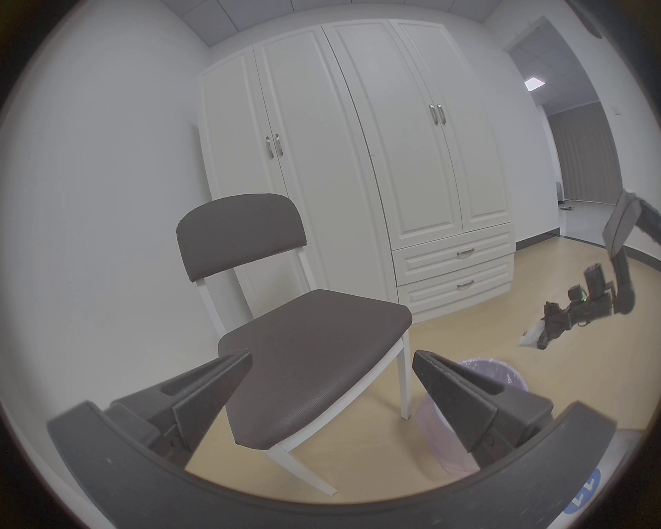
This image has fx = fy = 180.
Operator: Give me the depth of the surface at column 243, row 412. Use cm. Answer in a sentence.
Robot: The z-distance from the camera to the surface at column 243, row 412 is 19.1 centimetres.
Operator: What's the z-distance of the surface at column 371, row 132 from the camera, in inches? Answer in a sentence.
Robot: The surface at column 371, row 132 is at a depth of 26.4 inches.
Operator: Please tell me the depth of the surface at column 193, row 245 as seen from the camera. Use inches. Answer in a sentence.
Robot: The camera sees the surface at column 193, row 245 at a depth of 15.7 inches.
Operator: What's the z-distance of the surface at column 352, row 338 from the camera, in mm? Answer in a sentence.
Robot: The camera is separated from the surface at column 352, row 338 by 312 millimetres.
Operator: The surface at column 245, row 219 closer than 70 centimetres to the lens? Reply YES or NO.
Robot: YES
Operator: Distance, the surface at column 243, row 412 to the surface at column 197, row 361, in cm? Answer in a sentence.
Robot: The straight-line distance between the surface at column 243, row 412 and the surface at column 197, row 361 is 76.7 centimetres.
